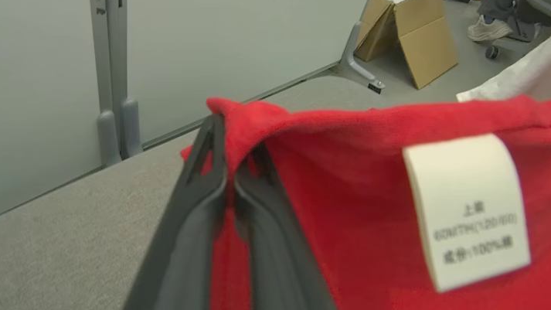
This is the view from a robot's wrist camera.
Distance of the spot at <56, 284> from the lens? 14.0 inches
Between the spot at <103, 243> and the spot at <86, 254>, what's the distance? 0.8 inches
Tell me how far it is between the spot at <112, 219> and the spot at <65, 275>. 2.9 inches
Checking: how far is the spot at <112, 219> from my camera right now? 16.3 inches
The spot at <65, 275> is how far from the camera? 14.3 inches
